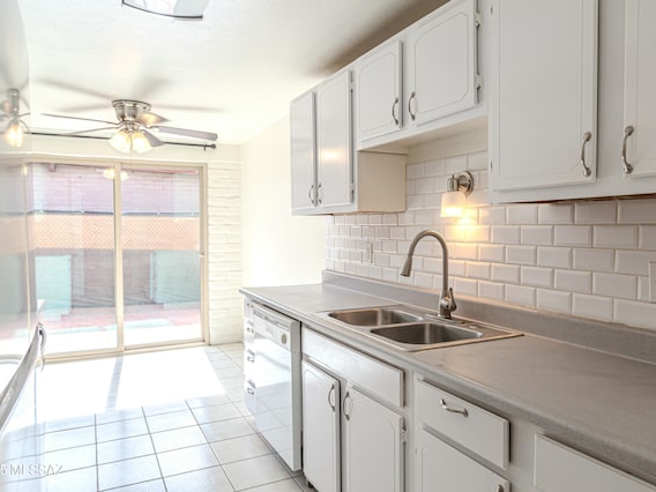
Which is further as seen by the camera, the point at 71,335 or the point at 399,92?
the point at 71,335

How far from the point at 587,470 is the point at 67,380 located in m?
4.64

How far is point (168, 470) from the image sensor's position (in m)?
2.73

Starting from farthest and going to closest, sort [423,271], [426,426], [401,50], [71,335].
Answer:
[71,335] > [423,271] > [401,50] > [426,426]

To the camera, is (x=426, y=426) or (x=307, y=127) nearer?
(x=426, y=426)

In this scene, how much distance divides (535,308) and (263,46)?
205 cm

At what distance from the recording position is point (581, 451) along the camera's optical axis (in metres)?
1.03

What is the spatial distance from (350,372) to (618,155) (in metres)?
1.27

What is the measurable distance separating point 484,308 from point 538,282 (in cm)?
29

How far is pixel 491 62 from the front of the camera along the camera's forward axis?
1640 millimetres

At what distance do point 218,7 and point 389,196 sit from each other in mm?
1293

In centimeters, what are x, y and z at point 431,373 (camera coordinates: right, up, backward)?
(32, -40, -145)

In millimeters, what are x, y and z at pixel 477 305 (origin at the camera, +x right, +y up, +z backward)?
(682, -271, -2107)

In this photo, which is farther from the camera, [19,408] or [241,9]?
[241,9]

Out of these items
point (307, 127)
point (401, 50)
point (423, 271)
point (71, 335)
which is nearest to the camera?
point (401, 50)

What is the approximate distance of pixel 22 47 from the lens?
148 centimetres

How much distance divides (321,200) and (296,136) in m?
0.62

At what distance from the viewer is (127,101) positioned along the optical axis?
3.72 m

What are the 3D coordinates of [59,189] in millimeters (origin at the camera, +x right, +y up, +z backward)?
(-2941, 614, -5135)

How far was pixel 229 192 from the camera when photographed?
19.0 feet

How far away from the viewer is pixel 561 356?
1530 millimetres

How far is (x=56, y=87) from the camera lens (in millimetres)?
3405

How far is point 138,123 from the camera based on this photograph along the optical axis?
3656 mm
